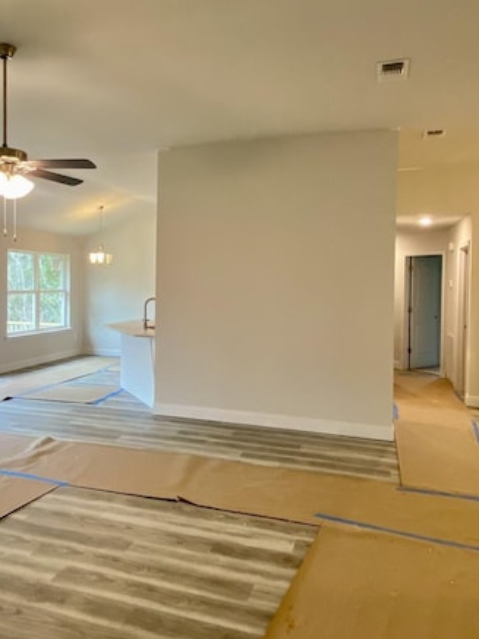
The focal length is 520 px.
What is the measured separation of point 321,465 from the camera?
422 centimetres

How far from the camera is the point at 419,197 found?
6.45 metres

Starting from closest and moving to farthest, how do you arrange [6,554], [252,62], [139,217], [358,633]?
[358,633] < [6,554] < [252,62] < [139,217]

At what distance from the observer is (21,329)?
28.3 ft

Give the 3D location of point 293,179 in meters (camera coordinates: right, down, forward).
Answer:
(0.50, -1.37, 5.01)

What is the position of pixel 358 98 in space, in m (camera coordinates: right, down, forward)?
(0.88, -1.67, 3.90)

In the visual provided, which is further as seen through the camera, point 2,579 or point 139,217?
point 139,217

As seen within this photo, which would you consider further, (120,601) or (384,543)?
(384,543)

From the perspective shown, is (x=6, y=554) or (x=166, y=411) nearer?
(x=6, y=554)

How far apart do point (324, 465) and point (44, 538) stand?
7.19ft

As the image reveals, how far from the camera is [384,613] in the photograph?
2.40 m

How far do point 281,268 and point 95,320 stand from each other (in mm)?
5819

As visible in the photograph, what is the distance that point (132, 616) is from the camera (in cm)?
229

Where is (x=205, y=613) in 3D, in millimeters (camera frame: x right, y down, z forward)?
(-160, 1276, 2338)

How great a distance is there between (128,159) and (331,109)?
2617 mm

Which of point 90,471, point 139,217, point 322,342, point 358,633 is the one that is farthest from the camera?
point 139,217

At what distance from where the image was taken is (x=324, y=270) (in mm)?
4984

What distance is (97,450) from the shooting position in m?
4.35

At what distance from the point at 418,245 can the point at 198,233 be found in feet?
16.8

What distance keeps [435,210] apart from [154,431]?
4.23 meters

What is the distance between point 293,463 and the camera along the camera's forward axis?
4220mm

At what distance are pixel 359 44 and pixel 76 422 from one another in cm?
417

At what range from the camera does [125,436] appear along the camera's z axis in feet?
15.7
